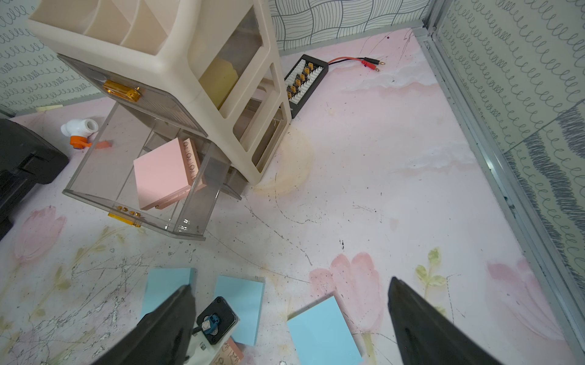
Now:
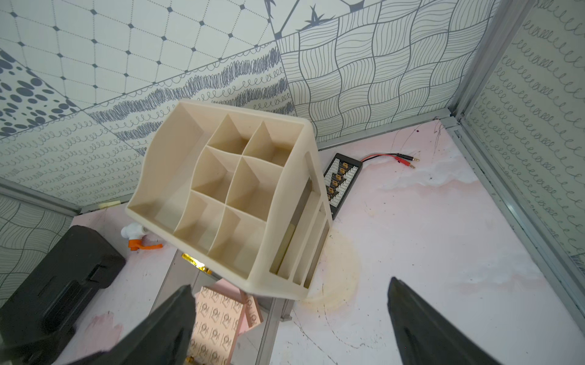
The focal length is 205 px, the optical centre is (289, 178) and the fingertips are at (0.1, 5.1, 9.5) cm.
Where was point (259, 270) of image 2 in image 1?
[174, 49]
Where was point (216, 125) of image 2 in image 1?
out of view
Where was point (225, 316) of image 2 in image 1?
[161, 160]
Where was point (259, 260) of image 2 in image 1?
[174, 37]
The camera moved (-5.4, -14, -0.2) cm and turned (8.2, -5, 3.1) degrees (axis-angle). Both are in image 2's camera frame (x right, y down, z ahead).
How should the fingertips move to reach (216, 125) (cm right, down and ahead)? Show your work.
Same point in image 1: out of view, so can't triangulate
Estimated depth ≈ 28.9 cm
Right of the camera ≈ -10.2 cm
Down from the camera ≈ -7.0 cm
Offset = (right, down, depth) - fingertips = (-10.2, -7.0, 28.9) - (0.1, 5.1, 9.5) = (-10.3, -12.1, 19.4) cm
Between the fingers? no
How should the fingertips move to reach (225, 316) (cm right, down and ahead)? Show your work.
Same point in image 1: (161, 160)
Lens distortion: small, but non-square pixels can throw off triangulation
Estimated depth ≈ 29.6 cm
Right of the camera ≈ -9.2 cm
Down from the camera ≈ 18.6 cm
Offset = (right, down, depth) - fingertips = (-9.2, 18.6, 29.6) - (0.1, 5.1, 9.5) = (-9.3, 13.5, 20.1) cm
Between the fingers? no
